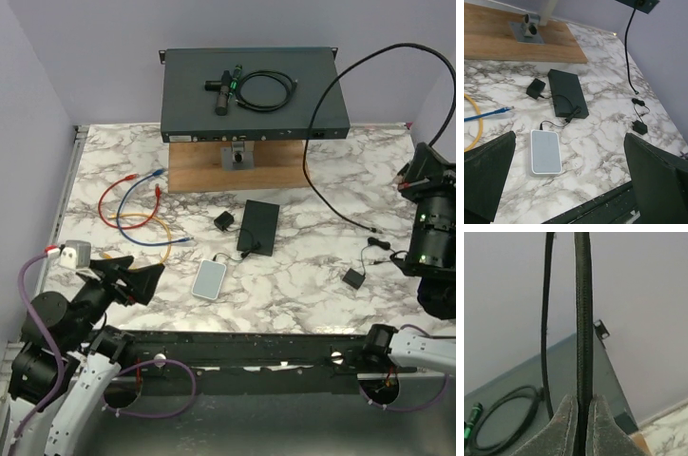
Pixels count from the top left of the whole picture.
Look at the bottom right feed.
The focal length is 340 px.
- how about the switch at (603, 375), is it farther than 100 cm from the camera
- No
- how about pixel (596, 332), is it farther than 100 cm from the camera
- No
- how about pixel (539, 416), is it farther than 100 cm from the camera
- No
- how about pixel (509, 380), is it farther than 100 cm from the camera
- No
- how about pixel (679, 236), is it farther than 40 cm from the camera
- Yes
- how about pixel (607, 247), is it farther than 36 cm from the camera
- Yes
